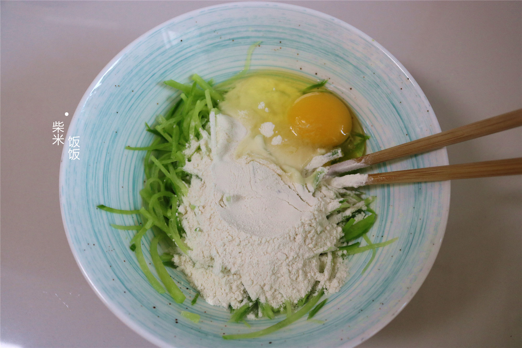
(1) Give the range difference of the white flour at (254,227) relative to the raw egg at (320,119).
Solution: -3.2 centimetres
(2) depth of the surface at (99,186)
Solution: 19.5 centimetres
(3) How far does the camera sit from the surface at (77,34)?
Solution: 27.0 centimetres
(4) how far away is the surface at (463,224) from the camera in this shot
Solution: 24.6 centimetres
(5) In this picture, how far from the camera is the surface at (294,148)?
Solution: 21.9 centimetres
